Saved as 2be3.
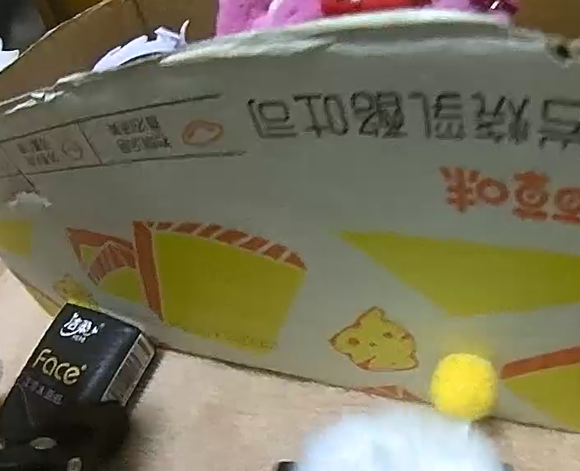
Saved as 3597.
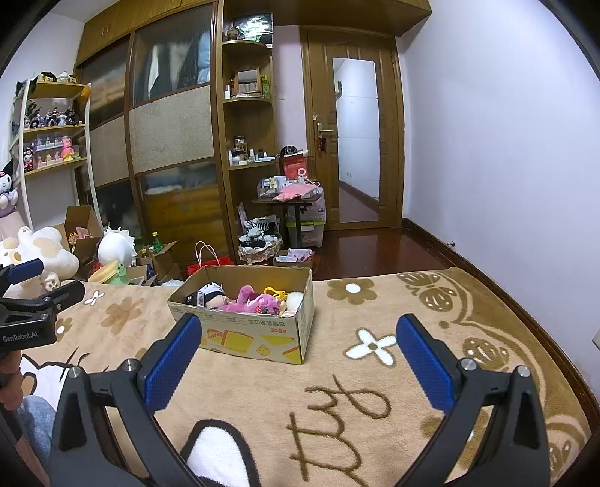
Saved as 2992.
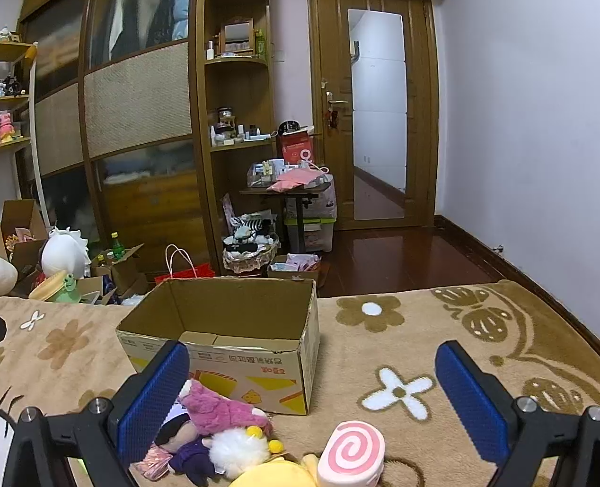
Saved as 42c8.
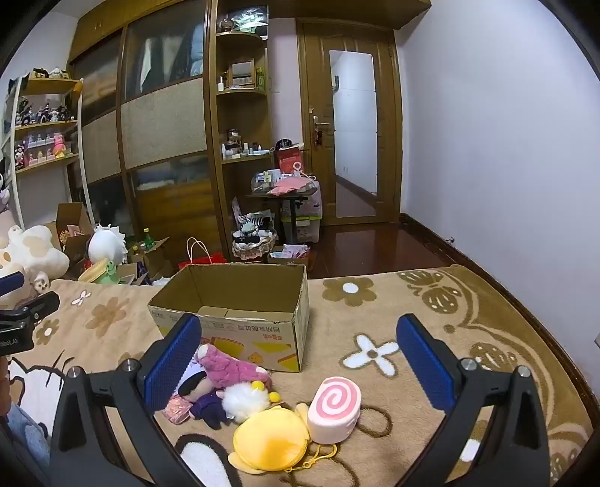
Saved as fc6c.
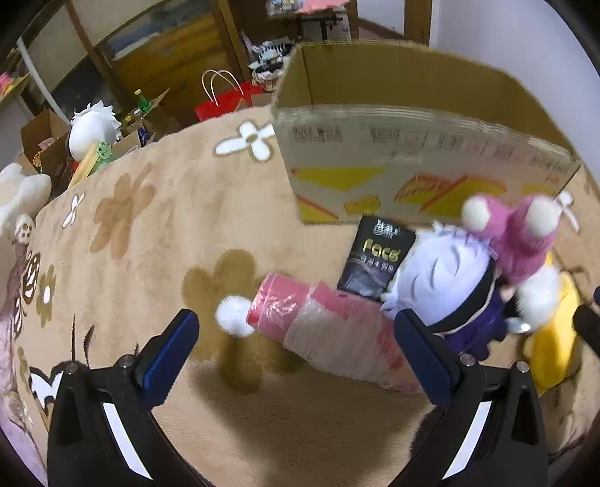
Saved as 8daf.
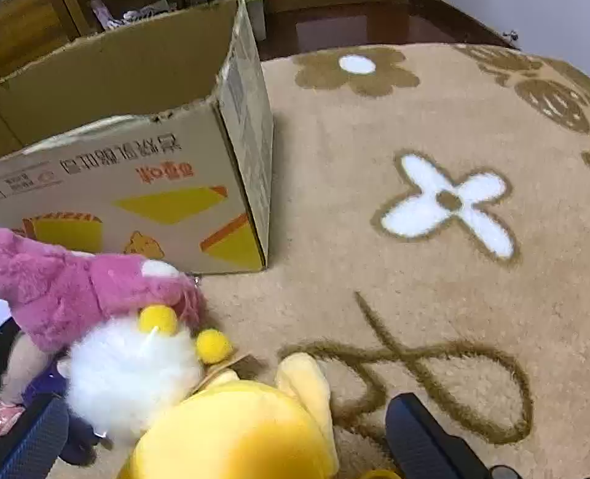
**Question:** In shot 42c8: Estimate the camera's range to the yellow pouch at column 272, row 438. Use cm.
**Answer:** 18.6

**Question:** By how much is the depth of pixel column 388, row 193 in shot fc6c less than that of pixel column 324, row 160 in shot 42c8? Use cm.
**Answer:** 172.3

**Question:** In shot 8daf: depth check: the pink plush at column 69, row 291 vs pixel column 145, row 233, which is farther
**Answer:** pixel column 145, row 233

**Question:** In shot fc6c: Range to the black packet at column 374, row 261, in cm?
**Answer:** 15.4

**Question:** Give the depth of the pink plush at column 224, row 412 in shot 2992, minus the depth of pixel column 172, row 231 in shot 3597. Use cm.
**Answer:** -128.8

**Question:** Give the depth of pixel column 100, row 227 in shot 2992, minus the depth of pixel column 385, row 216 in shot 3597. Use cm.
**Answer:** -75.8

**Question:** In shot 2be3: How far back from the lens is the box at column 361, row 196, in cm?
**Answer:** 9.1

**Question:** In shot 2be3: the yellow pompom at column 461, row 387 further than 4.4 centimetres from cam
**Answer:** Yes

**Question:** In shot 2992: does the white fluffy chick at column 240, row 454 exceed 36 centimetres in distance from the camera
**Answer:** No

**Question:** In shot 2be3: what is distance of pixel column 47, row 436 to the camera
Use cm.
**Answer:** 14.9

